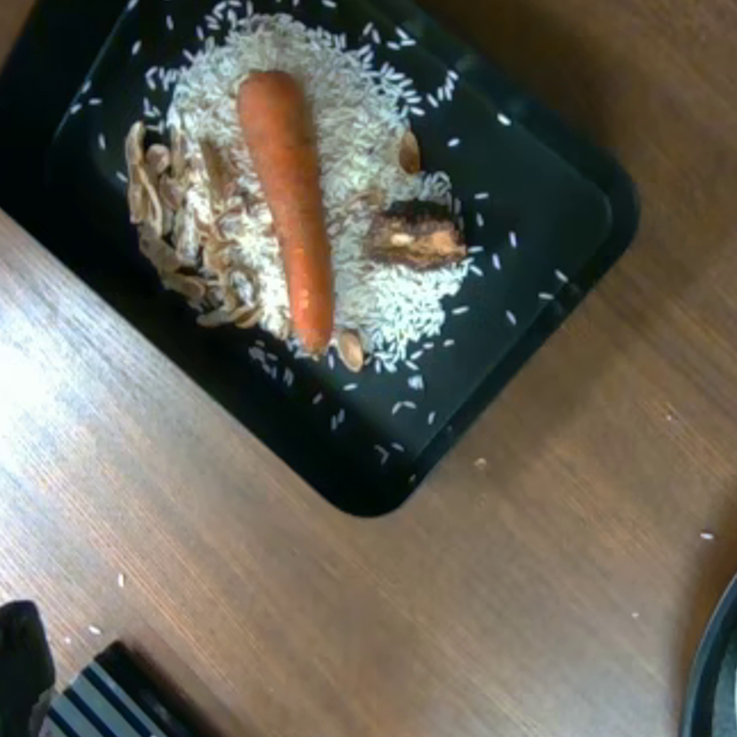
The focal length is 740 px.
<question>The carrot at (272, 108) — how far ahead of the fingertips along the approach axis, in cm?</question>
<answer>about 26.6cm</answer>
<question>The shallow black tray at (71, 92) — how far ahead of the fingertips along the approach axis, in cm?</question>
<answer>about 32.4cm</answer>
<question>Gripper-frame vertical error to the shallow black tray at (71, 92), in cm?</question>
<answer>3.8cm up</answer>
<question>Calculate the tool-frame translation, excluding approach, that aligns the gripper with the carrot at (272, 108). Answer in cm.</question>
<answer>6.2cm to the left and 3.6cm up</answer>
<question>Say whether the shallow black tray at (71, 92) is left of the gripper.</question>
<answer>yes</answer>
